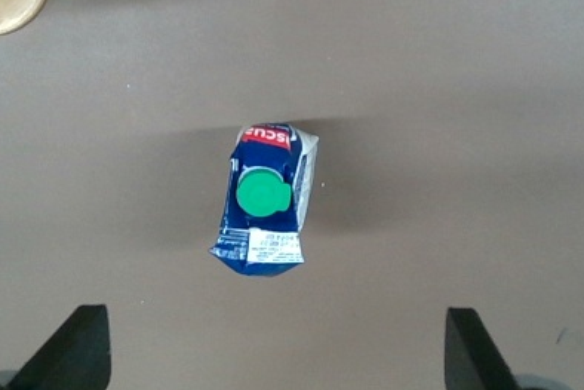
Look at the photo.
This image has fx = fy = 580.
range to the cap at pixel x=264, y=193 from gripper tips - 22 cm
